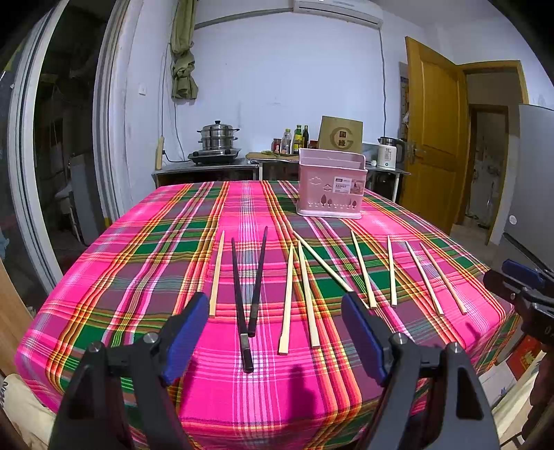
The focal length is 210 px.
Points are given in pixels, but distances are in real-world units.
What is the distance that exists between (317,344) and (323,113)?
5.991 feet

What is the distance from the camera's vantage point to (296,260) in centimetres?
29.6

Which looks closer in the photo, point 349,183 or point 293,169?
point 349,183

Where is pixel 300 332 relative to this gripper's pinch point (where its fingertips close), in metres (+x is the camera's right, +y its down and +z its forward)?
(0.025, 0.053, 0.053)

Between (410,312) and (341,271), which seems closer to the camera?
(410,312)

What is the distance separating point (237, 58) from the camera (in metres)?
1.30

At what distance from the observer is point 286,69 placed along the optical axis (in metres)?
1.36

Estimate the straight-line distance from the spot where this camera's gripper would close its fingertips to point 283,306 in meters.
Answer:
0.09

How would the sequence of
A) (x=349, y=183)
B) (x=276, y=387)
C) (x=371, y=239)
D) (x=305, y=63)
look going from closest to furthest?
(x=276, y=387)
(x=371, y=239)
(x=349, y=183)
(x=305, y=63)

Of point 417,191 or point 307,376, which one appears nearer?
point 307,376

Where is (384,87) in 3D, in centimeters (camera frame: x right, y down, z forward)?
(101.0, -137.5, 139.4)

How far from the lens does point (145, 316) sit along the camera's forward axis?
183 mm

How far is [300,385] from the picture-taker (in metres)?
0.13

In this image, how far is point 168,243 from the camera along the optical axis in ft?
1.06

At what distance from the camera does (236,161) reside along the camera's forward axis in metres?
1.37

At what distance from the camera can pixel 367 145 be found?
1452mm

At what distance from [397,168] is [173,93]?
1.85 metres

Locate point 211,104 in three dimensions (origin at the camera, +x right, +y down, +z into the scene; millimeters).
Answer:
(-528, -1122, 1477)

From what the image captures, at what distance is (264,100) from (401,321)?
5.898 feet

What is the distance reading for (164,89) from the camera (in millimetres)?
1119

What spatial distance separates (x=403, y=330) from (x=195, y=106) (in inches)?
76.69

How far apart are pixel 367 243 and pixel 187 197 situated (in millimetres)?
481

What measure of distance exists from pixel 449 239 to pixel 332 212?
0.29m

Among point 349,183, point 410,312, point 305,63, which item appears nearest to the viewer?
point 410,312

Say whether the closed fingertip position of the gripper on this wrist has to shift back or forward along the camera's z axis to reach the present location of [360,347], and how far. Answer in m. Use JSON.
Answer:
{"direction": "back", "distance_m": 0.047}

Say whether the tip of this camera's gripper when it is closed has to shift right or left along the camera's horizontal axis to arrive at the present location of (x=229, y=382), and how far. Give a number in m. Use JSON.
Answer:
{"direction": "left", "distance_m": 0.034}

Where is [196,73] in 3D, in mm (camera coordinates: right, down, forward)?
(-662, -1401, 1330)
